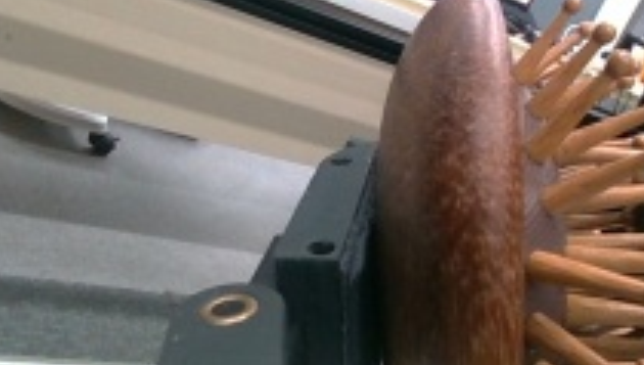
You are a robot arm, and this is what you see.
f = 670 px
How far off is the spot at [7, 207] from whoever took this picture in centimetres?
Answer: Its depth is about 153cm.
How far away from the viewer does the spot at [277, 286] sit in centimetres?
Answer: Approximately 8cm.
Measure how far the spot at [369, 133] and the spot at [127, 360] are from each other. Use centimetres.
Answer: roughly 64cm
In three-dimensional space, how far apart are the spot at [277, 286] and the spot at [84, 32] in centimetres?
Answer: Straight line: 126cm.
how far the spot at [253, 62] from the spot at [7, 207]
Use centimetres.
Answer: About 62cm apart.
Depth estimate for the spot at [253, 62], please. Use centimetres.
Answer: Its depth is about 133cm.
